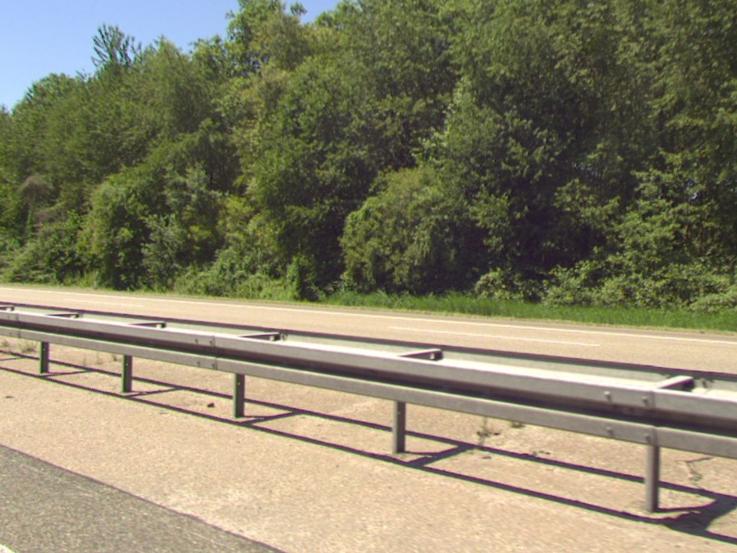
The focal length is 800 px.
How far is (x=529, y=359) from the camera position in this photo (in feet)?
42.8

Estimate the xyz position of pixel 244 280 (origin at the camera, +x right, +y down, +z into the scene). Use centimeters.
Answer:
(-687, 20, 4581)

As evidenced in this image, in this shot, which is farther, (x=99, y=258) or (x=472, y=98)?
(x=99, y=258)

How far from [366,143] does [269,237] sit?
29.0 ft

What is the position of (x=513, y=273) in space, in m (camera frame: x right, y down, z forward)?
(5.82, -0.14, 31.75)

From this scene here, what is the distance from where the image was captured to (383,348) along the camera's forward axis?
47.6 feet

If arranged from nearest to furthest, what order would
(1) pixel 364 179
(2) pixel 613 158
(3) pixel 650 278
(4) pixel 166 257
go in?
1. (3) pixel 650 278
2. (2) pixel 613 158
3. (1) pixel 364 179
4. (4) pixel 166 257

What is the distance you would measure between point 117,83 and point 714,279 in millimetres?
45958

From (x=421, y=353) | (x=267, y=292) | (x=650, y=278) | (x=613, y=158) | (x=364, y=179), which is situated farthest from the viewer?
(x=267, y=292)

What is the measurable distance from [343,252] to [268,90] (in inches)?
512

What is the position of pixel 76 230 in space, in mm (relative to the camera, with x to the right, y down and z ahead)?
(-21355, -3289, 60228)

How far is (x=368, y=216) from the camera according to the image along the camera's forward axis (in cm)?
3515

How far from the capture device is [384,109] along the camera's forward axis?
119ft

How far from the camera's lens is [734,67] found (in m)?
26.1

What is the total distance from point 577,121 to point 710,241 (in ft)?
22.5

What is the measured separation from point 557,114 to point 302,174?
12392 millimetres

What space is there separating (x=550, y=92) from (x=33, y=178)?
5076 centimetres

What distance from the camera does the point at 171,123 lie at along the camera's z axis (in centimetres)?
5310

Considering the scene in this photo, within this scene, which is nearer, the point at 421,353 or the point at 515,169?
the point at 421,353

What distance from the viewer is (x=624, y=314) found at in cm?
2545

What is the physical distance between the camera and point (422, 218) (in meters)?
32.3

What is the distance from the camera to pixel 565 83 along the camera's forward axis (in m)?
30.7

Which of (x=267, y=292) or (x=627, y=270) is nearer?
(x=627, y=270)
